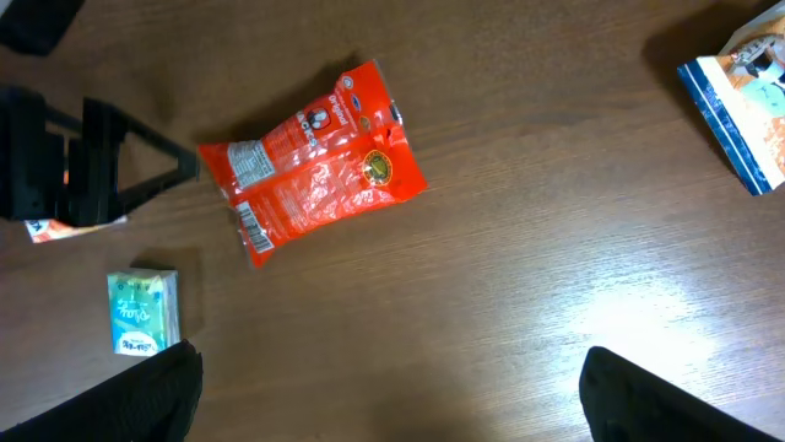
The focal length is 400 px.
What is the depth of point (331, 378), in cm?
37.5
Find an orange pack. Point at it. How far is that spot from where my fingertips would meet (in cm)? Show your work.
Where the fingertips would meet: pixel (388, 366), depth ≈ 9.5 cm
Orange pack: pixel (328, 170), depth ≈ 31.3 cm
Forward = object depth - fingertip depth = 31.3 - 9.5 = 21.8 cm
Right of the fingertips ≈ -4.8 cm
Down from the fingertips ≈ -7.4 cm
Straight-line distance = √(forward² + right² + down²) = √(21.8² + (-4.8)² + (-7.4)²) = 23.5 cm
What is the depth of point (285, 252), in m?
0.361
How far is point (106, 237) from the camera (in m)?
0.365
